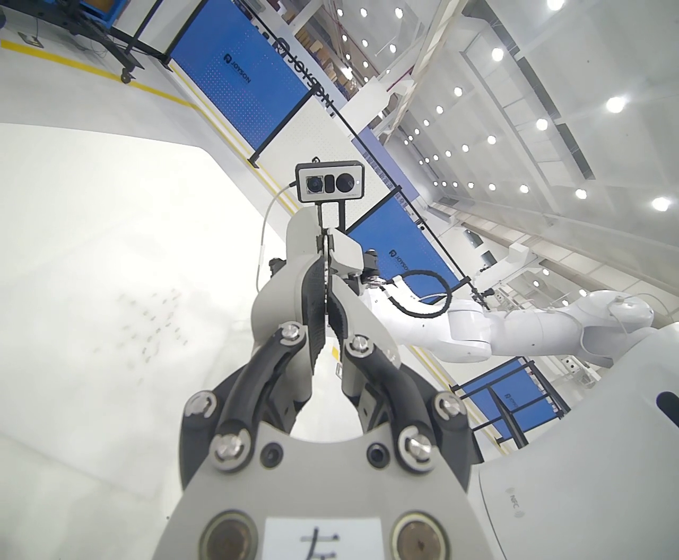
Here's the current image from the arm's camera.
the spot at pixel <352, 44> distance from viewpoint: 5.5m
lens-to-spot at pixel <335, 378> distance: 0.5m
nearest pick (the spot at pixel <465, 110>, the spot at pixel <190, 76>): the spot at pixel <190, 76>
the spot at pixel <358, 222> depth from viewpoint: 3.0m
